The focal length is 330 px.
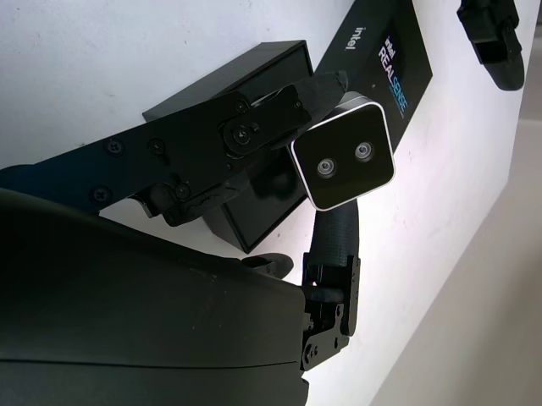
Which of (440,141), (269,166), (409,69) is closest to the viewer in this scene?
(269,166)

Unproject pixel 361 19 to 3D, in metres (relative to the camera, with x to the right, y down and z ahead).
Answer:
(0.058, -0.129, 0.231)

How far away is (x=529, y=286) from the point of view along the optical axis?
0.615 meters

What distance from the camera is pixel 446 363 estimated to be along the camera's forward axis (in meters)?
0.571

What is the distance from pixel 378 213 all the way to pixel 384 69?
15.9cm

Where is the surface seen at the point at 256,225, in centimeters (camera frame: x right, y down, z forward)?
(-1.2, 1.1, 17.6)

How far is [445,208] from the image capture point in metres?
0.488

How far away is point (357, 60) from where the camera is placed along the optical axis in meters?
0.215

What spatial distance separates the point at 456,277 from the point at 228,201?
644 mm

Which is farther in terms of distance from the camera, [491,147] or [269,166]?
[491,147]

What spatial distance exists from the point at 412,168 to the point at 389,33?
183 millimetres

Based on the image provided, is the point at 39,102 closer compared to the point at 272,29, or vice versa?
the point at 39,102

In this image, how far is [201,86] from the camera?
0.532 feet

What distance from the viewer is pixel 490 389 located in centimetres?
53.5

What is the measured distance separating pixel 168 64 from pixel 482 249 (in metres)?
0.713

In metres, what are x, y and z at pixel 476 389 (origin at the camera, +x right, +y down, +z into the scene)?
(0.324, 0.304, 0.539)

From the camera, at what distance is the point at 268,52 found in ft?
0.569

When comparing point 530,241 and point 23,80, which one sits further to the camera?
point 530,241

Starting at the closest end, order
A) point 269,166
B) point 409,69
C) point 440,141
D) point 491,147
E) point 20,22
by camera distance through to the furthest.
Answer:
point 20,22
point 269,166
point 409,69
point 440,141
point 491,147

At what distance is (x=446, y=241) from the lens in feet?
1.772

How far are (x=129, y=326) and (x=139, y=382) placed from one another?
0.42 inches

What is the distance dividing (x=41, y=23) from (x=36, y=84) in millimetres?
23

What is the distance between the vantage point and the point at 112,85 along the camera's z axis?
14.8 centimetres
